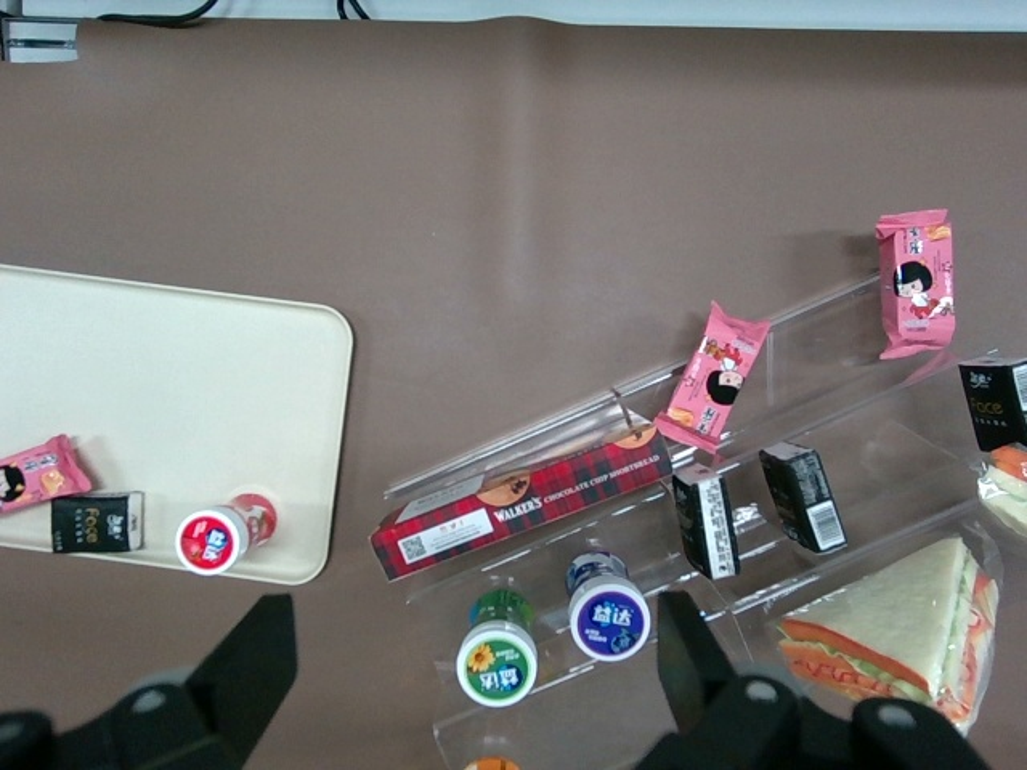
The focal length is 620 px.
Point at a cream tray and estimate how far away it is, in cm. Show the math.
Position in the image: (153, 377)
Endpoints: (145, 564), (180, 287)
Span in the image = √((180 − 145)² + (564 − 287)²) = 279 px
Physical span ≈ 26.8 cm
Distance from the camera = focal length × physical span / span in the image = 620 × 26.8 / 279 = 59.6 cm
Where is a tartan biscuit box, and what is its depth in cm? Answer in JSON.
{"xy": [523, 507], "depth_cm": 47.6}
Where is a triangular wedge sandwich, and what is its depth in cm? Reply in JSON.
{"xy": [899, 632], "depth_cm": 36.2}
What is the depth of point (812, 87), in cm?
57.8
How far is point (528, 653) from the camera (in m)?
0.421
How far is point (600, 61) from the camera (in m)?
0.579
